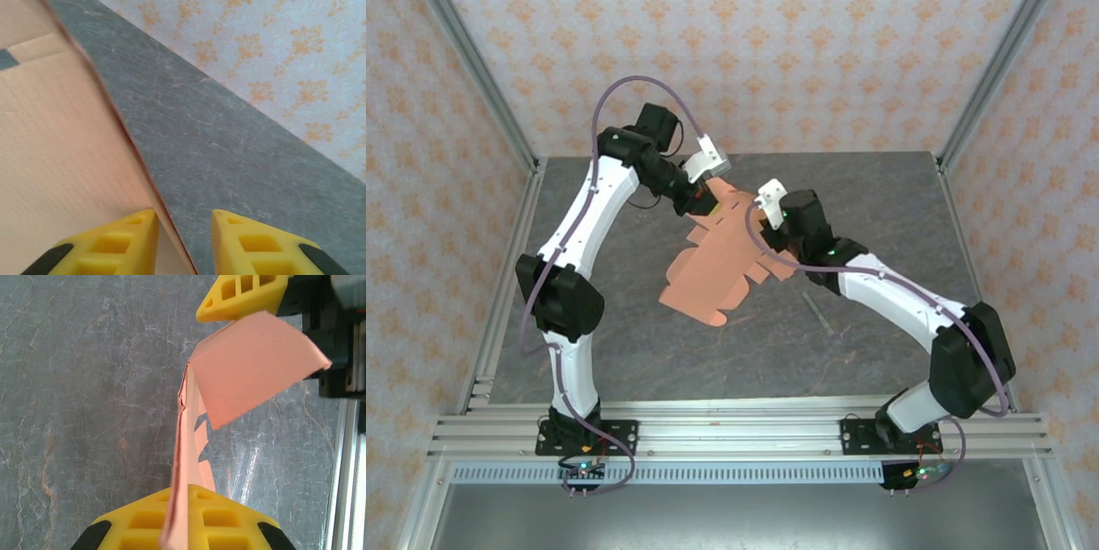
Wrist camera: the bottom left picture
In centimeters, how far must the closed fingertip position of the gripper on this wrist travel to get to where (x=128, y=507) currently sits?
2.9

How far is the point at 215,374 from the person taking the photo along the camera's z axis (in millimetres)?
101

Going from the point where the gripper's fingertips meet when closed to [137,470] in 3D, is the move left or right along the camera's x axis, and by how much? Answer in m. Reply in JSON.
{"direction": "left", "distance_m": 0.064}

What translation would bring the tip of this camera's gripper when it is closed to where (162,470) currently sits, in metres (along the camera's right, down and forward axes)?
(-0.028, 0.051, 0.243)

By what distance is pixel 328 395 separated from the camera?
136 mm

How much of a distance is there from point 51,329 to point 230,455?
1.160ft

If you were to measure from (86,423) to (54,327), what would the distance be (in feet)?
0.555

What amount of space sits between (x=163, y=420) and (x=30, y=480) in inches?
7.79

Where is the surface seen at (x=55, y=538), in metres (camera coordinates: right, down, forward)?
(-0.158, 0.159, 0.282)

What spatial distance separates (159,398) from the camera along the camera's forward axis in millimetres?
367

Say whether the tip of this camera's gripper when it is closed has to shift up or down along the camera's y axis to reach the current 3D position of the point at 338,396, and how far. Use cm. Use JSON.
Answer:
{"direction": "up", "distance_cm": 4.4}

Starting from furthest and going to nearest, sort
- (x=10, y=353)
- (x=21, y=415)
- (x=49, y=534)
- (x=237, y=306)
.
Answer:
(x=10, y=353)
(x=21, y=415)
(x=49, y=534)
(x=237, y=306)

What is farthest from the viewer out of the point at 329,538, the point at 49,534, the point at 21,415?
the point at 329,538

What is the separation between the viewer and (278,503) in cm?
36.2

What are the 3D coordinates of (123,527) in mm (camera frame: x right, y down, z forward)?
(-15, 31, 60)

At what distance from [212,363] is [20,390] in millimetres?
329

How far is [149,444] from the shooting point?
0.343 meters

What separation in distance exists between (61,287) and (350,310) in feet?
1.410

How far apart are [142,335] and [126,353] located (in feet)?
0.150

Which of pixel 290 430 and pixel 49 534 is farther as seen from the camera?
pixel 290 430

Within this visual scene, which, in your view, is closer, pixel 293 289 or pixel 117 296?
pixel 293 289

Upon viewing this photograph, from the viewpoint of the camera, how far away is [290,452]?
39.3 centimetres

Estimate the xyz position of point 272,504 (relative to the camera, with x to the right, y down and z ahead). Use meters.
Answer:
(0.149, 0.148, 0.359)

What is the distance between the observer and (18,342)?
1.116 ft

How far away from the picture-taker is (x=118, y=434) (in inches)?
13.22

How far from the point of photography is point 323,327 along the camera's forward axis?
12.6 centimetres

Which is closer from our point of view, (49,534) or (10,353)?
(49,534)
